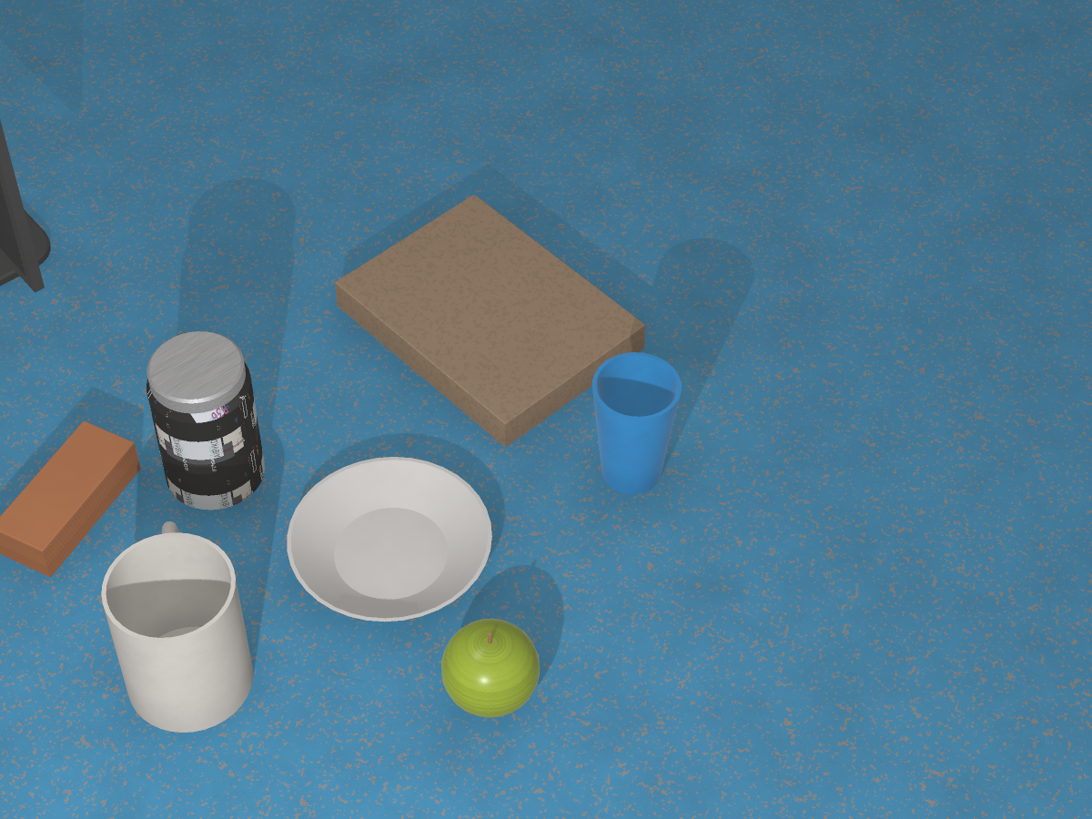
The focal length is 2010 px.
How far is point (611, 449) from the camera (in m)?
1.486
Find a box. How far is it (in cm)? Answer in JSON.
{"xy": [489, 318], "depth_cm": 160.4}
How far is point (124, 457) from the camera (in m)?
1.508
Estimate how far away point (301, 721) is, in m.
1.396
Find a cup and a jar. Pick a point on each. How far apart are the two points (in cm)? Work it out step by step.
Cup: pixel (631, 437), depth ≈ 146.3 cm
Jar: pixel (205, 419), depth ≈ 143.0 cm
Offset across the image ≈ 30.5 cm
Depth offset = 146.3 - 143.0 = 3.3 cm
Distance = sqrt(offset across the image^2 + depth offset^2) = sqrt(30.5^2 + 3.3^2) = 30.7 cm
